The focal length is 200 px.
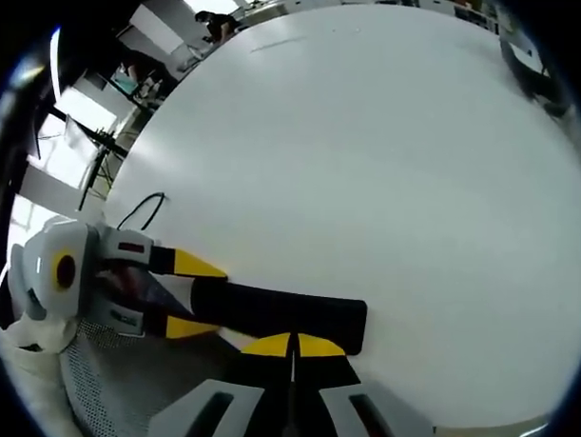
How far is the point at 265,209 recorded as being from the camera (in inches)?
7.18

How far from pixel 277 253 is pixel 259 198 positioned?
5.9cm

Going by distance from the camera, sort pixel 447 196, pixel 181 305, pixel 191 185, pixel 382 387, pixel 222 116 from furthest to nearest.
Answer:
pixel 222 116
pixel 191 185
pixel 181 305
pixel 447 196
pixel 382 387

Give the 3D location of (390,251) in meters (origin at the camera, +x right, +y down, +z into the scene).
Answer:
(0.070, 0.022, 0.127)

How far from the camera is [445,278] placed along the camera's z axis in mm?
104

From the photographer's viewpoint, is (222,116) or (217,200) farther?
(222,116)

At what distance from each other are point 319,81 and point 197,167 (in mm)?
210

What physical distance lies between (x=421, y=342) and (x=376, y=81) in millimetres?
276

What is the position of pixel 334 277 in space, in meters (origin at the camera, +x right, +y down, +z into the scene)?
(0.031, 0.042, 0.137)

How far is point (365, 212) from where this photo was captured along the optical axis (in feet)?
0.476

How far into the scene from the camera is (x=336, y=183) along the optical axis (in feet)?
0.538

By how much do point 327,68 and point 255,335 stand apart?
1.141 feet

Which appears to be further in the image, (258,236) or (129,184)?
(129,184)

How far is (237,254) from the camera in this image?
177 millimetres

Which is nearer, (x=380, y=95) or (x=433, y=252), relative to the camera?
(x=433, y=252)

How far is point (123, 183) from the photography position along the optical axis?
44.7cm

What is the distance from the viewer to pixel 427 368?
3.28 inches

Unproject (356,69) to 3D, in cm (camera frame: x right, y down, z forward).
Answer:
(9.0, -21.2, 21.6)

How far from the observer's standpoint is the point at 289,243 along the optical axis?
0.161 meters

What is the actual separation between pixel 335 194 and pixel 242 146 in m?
0.141

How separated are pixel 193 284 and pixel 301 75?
316mm

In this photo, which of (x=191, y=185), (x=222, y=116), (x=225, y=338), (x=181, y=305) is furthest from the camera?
(x=222, y=116)

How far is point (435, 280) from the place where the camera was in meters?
0.107
